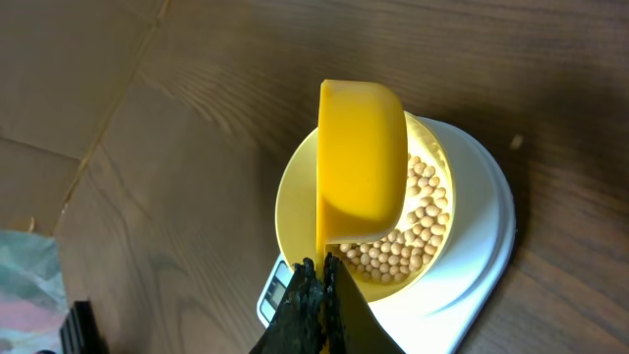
Between the scale at (448, 294) and the image centre, which has the larger pixel x-coordinate, the object or the centre?
(A) the object
(B) the centre
A
If the image were mirrored left to right before planning, on which side, left or right, would the scale at (448, 294) appear?
(A) right
(B) left
B
